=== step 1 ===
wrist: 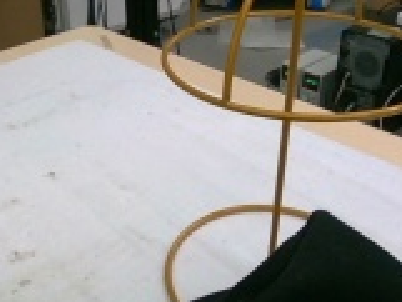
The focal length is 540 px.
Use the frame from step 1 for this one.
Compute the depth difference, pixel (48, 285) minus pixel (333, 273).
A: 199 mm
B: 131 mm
A
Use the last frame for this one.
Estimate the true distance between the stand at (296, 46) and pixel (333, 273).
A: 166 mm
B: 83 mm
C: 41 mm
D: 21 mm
A
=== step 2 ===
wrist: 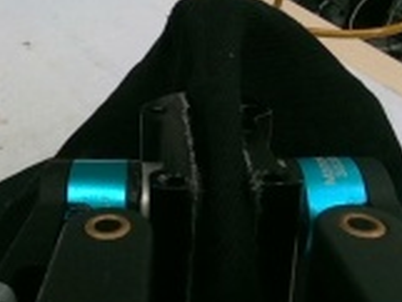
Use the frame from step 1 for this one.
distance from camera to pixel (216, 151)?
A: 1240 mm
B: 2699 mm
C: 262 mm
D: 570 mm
D
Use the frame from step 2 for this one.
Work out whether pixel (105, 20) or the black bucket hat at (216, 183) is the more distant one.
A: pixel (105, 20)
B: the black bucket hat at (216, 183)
A
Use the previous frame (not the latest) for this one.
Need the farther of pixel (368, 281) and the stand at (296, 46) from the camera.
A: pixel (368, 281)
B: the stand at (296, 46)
B
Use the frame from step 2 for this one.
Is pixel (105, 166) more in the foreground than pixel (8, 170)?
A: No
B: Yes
B
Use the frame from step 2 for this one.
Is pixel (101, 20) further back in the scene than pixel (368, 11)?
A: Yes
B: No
B
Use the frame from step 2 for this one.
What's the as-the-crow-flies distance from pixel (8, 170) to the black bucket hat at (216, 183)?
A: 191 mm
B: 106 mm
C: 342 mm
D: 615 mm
C
